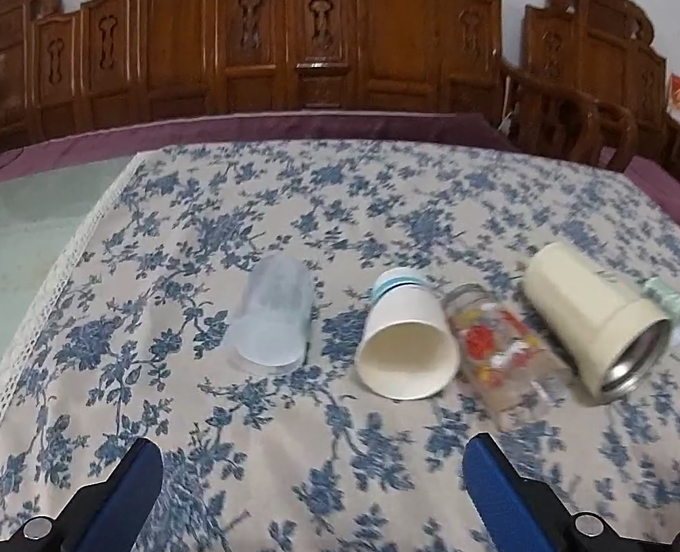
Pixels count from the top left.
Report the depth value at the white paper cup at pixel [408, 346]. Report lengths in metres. 0.270 metres.
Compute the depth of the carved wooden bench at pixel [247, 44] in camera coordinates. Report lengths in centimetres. 115.0 centimetres.
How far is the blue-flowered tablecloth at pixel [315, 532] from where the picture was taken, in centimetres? 20.8 centimetres.
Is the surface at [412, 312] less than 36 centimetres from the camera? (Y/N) Y.
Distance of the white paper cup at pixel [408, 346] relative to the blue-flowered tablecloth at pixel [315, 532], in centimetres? 13.3 centimetres.
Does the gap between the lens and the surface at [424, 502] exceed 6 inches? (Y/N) Y.
